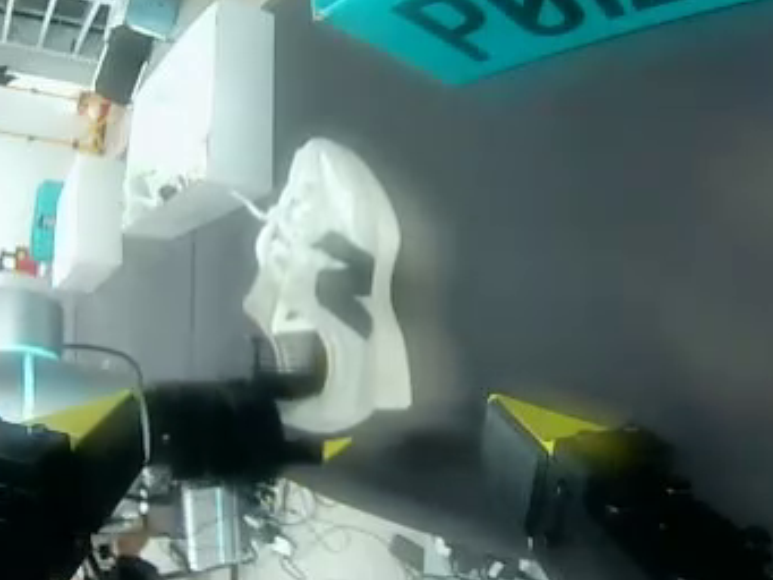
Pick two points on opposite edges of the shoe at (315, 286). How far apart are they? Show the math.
Physical size: about 12.8 cm
Opposite edges: (251, 291), (391, 281)
Size in pixels = sqrt((391 - 251)^2 + (291 - 281)^2) = 140 px
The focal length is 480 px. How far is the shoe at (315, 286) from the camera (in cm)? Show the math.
Depth = focal length * physical size / size in pixels = 480 * 12.8 / 140 = 43.9 cm
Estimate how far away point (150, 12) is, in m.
3.356
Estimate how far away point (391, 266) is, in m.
0.439
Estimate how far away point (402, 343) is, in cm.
42.6
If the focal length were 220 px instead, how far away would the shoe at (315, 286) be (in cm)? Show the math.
Depth = focal length * physical size / size in pixels = 220 * 12.8 / 140 = 20.1 cm
